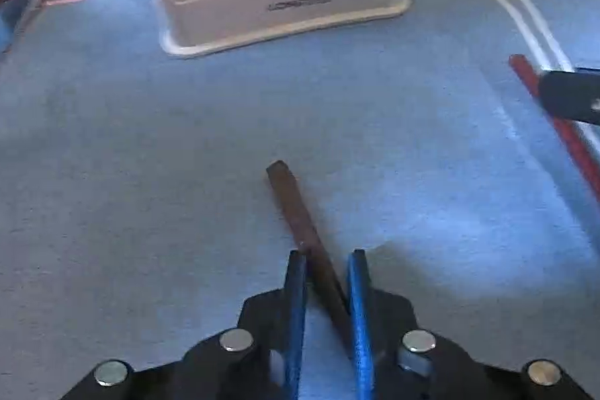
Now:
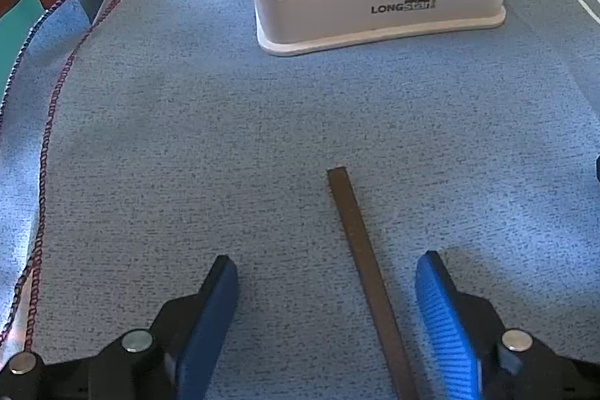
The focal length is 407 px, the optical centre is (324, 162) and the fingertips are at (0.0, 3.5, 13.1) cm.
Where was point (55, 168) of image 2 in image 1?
out of view
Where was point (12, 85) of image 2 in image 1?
out of view
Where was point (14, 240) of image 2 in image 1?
out of view
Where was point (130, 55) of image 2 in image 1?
[47, 67]
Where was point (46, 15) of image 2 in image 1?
out of view
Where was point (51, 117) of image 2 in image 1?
out of view
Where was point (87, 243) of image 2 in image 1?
[10, 252]
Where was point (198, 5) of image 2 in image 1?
[109, 13]
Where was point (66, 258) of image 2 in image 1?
out of view
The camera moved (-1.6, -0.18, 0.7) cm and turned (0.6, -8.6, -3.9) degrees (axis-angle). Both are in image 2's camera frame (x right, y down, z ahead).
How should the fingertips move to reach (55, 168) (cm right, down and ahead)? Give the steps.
In image 1: out of view, so can't triangulate
Depth ≈ 14.3 cm
Right of the camera ≈ -11.2 cm
Down from the camera ≈ 0.3 cm
Offset = (right, down, depth) - fingertips = (-11.2, 0.3, 14.3) - (0.0, 3.5, 13.1) = (-11.2, -3.2, 1.2) cm
If I closed now, would that point be between the fingertips? no
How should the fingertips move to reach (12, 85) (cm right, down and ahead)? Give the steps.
In image 1: out of view, so can't triangulate
Depth ≈ 17.7 cm
Right of the camera ≈ -17.6 cm
Down from the camera ≈ -4.4 cm
Offset = (right, down, depth) - fingertips = (-17.6, -4.4, 17.7) - (0.0, 3.5, 13.1) = (-17.6, -7.9, 4.6) cm
If I closed now, would that point be between the fingertips? no
